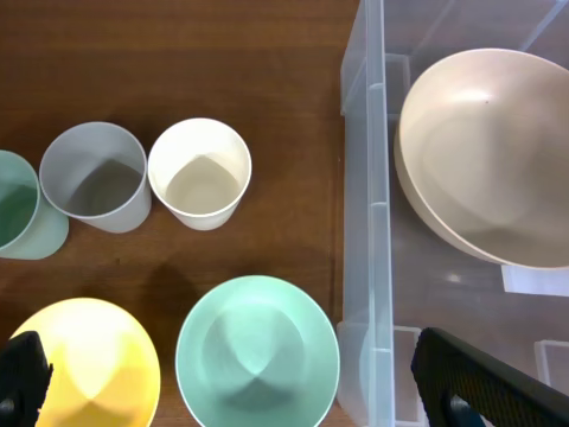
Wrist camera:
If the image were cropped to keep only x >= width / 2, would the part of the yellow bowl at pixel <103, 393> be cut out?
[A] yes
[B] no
[A]
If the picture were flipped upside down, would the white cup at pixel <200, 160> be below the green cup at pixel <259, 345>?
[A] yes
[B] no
[A]
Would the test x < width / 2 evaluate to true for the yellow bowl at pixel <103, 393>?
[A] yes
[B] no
[A]
